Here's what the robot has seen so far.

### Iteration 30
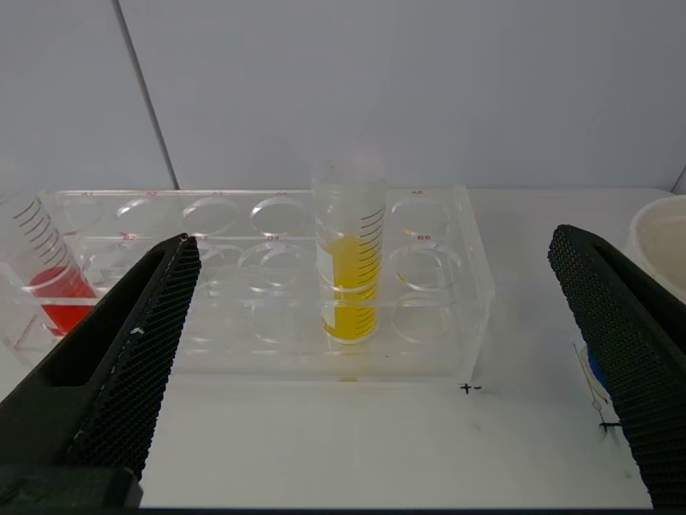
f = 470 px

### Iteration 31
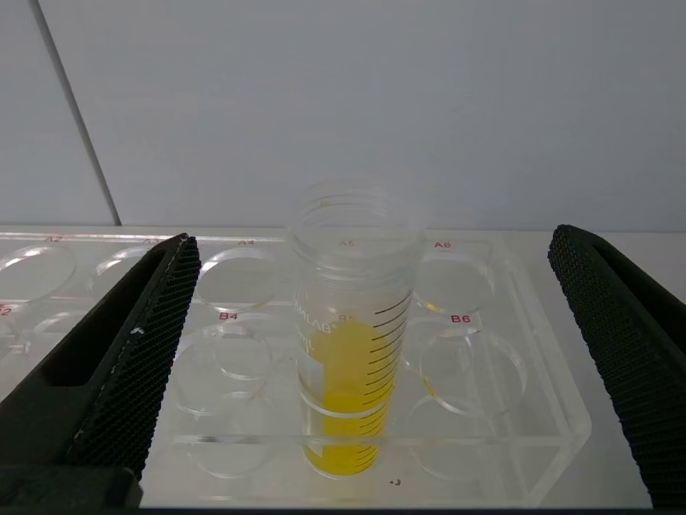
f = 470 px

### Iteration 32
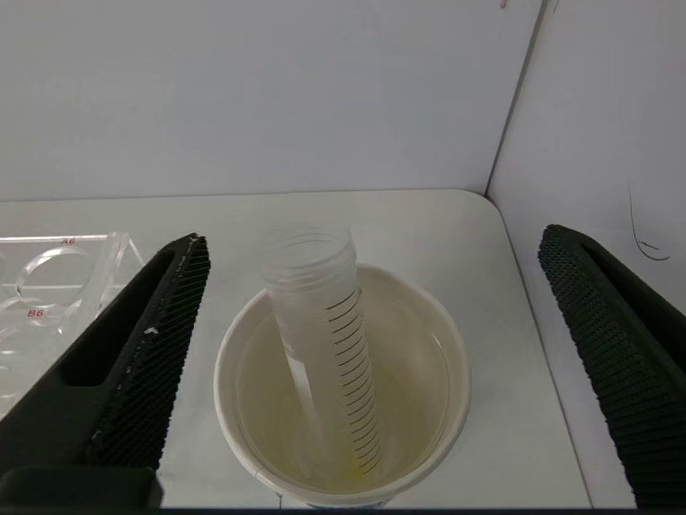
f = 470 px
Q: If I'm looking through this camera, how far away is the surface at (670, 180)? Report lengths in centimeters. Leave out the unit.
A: 14.4
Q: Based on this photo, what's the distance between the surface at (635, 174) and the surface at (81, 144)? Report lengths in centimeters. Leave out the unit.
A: 29.2
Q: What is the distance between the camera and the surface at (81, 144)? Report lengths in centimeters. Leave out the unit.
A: 28.4
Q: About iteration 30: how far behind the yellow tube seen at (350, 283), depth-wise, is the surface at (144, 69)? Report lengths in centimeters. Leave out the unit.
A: 10.6
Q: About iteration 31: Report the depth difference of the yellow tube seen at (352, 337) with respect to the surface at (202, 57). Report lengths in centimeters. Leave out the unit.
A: -12.1
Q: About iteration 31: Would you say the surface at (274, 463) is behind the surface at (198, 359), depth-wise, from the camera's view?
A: no
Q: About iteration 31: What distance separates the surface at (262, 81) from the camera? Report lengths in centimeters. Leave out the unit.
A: 23.6
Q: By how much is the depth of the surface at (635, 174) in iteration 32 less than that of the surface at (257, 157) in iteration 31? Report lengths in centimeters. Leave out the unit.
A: 10.4
